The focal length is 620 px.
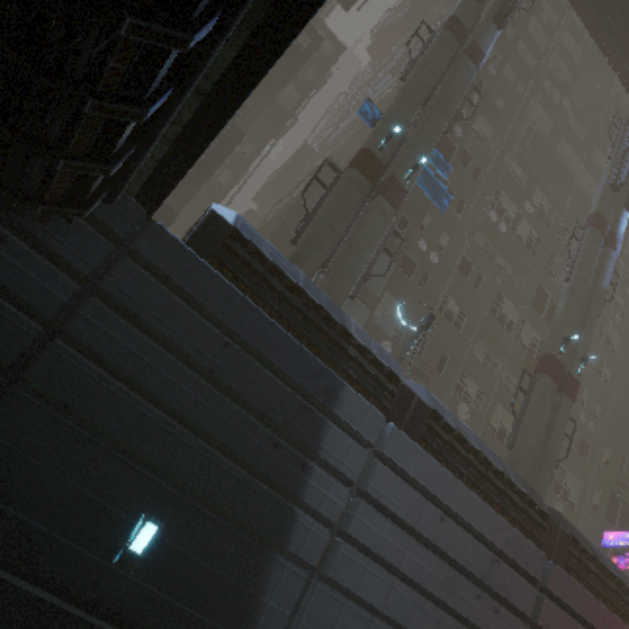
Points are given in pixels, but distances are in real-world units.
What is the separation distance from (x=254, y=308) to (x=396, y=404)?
4.10m

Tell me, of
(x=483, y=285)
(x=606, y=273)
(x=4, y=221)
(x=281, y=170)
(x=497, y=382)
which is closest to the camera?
(x=4, y=221)

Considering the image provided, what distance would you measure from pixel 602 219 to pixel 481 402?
1040 cm

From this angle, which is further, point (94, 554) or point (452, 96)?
point (452, 96)

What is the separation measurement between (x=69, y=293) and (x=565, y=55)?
45.6 metres

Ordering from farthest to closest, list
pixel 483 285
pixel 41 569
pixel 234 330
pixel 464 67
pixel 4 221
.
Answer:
pixel 483 285 > pixel 464 67 > pixel 234 330 > pixel 4 221 > pixel 41 569

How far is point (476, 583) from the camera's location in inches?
514

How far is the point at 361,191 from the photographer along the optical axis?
20.9 m

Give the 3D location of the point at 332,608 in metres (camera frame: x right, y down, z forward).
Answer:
(0.32, 5.59, 11.09)

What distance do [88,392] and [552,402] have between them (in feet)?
61.1

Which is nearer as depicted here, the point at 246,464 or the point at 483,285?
the point at 246,464

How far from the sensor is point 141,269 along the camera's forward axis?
36.4 feet

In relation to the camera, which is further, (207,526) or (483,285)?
(483,285)

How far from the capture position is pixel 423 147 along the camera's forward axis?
23316 mm

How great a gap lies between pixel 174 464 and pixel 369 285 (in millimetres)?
18223

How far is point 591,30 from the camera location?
1261 inches

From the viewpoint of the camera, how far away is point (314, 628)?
10.8 meters

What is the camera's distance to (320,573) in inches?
435

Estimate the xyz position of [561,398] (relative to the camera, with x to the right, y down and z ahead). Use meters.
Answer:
(9.87, 3.35, 23.76)

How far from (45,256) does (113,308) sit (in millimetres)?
1227

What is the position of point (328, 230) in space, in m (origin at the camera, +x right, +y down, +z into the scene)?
(0.50, -2.37, 19.57)

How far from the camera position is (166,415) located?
34.5 feet

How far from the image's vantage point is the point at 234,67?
8751 mm
